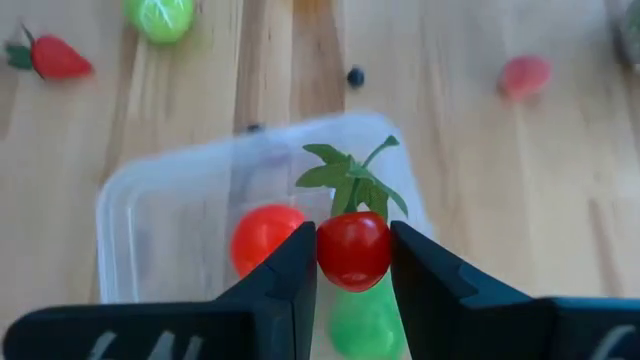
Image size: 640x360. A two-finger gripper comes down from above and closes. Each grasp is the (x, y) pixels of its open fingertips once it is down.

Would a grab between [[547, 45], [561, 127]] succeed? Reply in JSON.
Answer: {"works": false, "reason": "misses"}

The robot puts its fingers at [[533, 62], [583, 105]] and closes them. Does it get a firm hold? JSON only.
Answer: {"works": false, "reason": "slips"}

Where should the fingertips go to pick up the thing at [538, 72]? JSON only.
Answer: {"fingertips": [[492, 60], [541, 104]]}

